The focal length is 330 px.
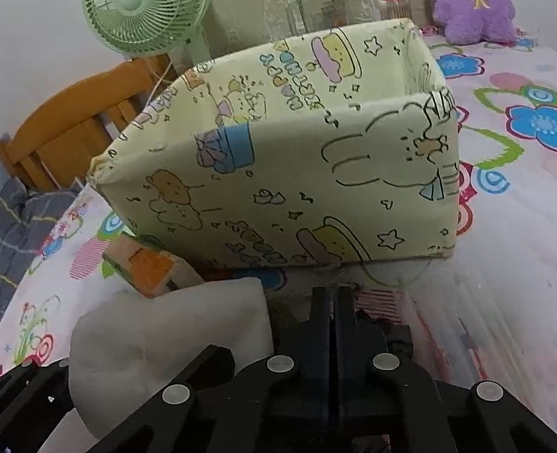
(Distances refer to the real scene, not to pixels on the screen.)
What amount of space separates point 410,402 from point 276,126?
105mm

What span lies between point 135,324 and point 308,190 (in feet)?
0.31

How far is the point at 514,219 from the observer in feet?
0.53

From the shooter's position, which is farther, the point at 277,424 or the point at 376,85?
the point at 376,85

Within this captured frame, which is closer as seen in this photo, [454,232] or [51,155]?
[454,232]

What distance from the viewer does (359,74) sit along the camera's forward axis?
235 millimetres

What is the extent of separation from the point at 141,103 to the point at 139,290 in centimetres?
73.0

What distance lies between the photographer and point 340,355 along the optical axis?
0.267 ft

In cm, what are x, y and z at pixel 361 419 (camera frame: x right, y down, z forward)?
(1.7, 4.4, 6.4)

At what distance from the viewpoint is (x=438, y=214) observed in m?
0.14

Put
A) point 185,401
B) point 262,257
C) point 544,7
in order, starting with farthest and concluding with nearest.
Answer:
1. point 544,7
2. point 262,257
3. point 185,401

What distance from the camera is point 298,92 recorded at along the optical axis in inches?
10.18

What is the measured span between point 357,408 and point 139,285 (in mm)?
128

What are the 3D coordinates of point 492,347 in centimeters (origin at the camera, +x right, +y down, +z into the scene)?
(9.7, 5.8, 12.2)

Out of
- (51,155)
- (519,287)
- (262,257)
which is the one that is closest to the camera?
(519,287)

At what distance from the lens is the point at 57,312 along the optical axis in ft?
0.85

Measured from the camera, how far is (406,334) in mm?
141

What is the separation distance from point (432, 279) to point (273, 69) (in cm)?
20.1

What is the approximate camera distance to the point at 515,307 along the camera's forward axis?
0.424ft

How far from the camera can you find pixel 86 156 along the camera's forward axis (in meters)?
0.89

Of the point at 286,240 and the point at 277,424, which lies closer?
the point at 277,424

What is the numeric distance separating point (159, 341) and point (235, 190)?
0.08 metres

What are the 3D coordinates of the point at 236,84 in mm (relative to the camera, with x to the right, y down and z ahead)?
(-40, -121, 266)
